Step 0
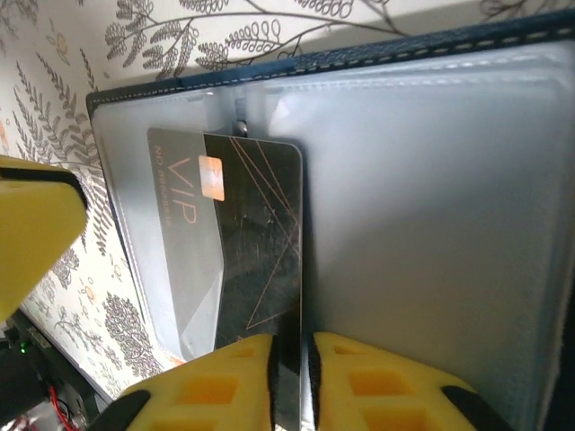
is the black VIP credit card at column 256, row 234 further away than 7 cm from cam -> yes
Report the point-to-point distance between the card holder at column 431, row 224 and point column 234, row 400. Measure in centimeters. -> 4.9
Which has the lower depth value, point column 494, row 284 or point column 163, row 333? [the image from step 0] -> point column 494, row 284
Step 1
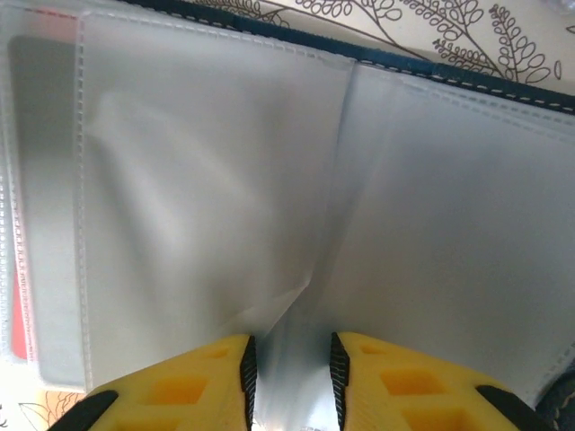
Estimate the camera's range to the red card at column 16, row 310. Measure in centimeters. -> 10.6
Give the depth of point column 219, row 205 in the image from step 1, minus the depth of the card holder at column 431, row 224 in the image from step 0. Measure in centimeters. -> 2.0
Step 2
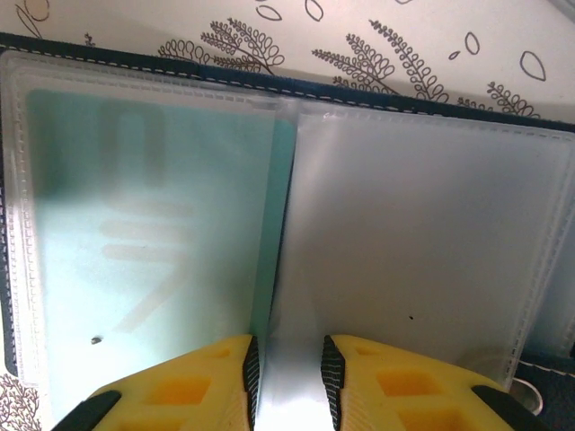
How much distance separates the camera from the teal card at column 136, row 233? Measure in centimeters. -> 8.5
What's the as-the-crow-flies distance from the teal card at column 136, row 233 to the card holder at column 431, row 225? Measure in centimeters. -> 6.9
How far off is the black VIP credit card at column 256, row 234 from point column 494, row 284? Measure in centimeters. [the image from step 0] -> 5.6
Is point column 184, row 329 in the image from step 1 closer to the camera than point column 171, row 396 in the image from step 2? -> no
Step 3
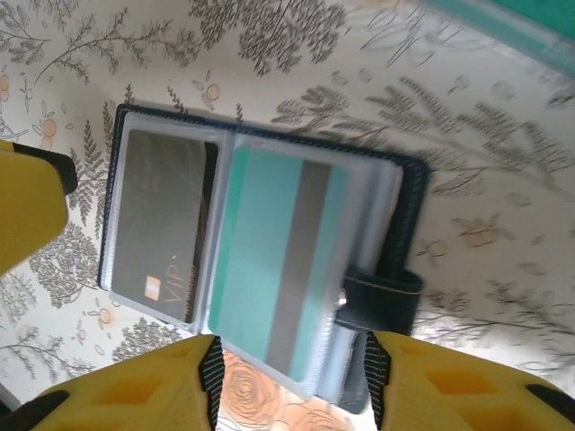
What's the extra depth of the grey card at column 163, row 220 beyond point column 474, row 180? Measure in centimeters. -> 4.7
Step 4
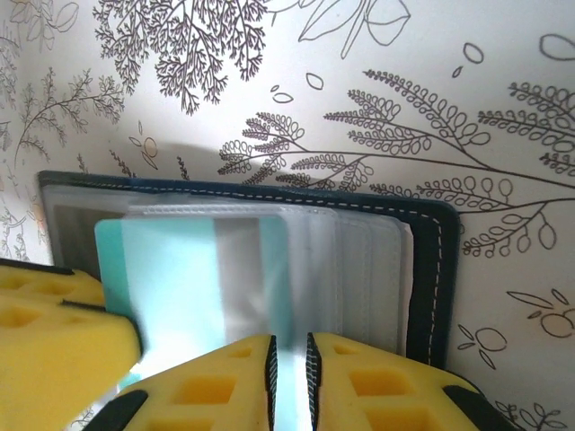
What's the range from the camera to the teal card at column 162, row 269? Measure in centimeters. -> 10.2
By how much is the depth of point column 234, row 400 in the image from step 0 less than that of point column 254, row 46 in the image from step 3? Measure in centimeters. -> 9.3
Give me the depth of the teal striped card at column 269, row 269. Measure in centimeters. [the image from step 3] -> 14.4
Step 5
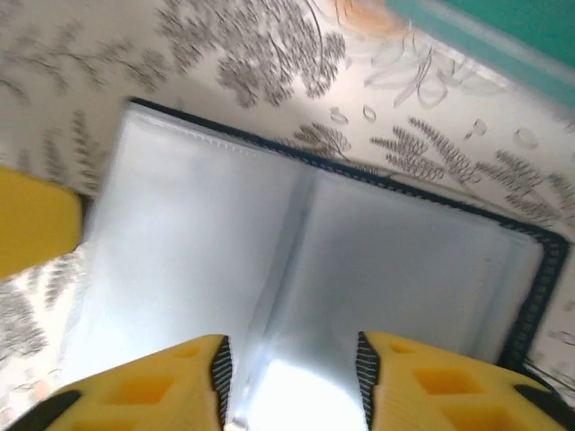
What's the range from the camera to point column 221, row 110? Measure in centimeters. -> 13.5
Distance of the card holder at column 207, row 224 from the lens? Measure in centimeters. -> 13.1
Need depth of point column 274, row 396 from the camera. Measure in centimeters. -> 12.1
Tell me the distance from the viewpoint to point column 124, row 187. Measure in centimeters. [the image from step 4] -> 14.0
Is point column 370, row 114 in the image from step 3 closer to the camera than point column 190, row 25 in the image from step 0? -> no
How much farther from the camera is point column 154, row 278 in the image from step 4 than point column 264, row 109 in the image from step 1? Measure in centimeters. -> 2.1
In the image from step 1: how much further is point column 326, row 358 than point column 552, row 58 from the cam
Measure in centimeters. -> 2.3
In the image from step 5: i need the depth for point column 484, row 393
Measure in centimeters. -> 6.1
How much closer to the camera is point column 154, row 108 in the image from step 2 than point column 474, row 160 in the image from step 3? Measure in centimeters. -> 4.3
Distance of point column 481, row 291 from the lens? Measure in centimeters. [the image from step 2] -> 8.0
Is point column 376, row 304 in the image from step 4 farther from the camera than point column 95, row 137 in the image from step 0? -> no
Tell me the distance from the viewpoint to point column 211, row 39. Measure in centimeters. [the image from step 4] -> 10.0
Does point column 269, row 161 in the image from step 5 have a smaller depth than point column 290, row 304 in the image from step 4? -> no
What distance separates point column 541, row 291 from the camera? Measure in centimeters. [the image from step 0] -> 5.9
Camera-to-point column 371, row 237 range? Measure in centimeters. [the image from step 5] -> 11.3
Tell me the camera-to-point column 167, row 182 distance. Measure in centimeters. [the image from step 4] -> 12.5
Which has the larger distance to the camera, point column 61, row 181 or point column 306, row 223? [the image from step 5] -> point column 61, row 181
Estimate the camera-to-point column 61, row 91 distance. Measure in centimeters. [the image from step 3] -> 21.0
